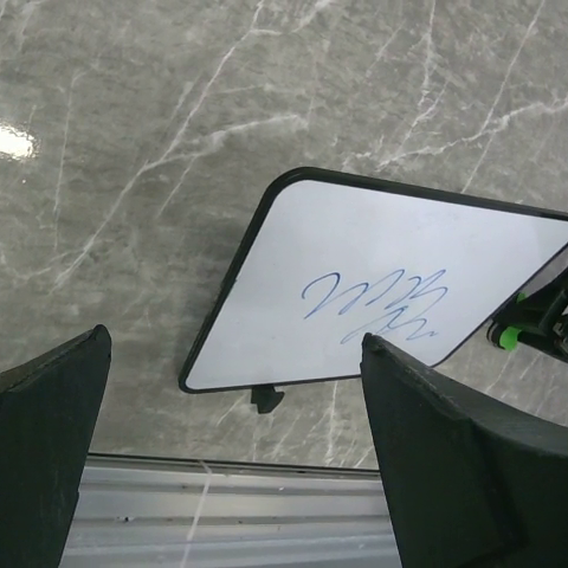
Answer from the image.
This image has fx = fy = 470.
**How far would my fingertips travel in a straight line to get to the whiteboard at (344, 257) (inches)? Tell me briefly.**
Straight-line range from the fingertips to the whiteboard at (344, 257): 6.6 inches.

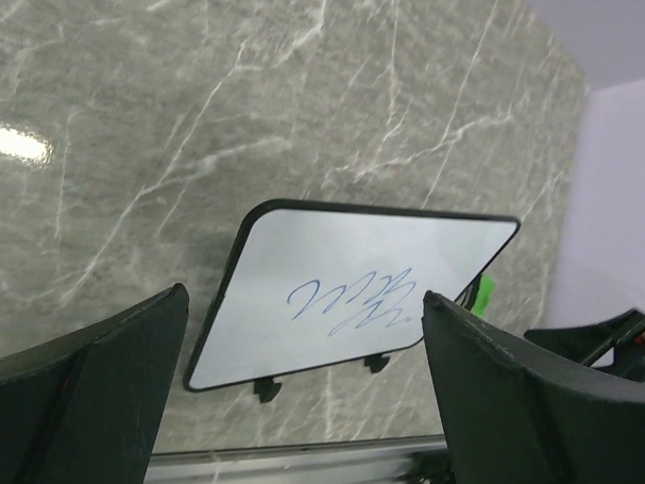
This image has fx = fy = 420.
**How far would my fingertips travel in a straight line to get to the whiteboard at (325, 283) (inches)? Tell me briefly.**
Straight-line range from the fingertips to the whiteboard at (325, 283): 7.1 inches.

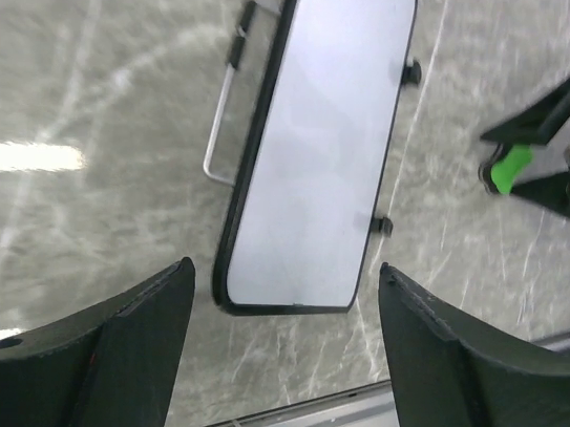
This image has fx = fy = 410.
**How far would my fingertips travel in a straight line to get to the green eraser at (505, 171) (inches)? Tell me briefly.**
Straight-line range from the fingertips to the green eraser at (505, 171): 15.2 inches.

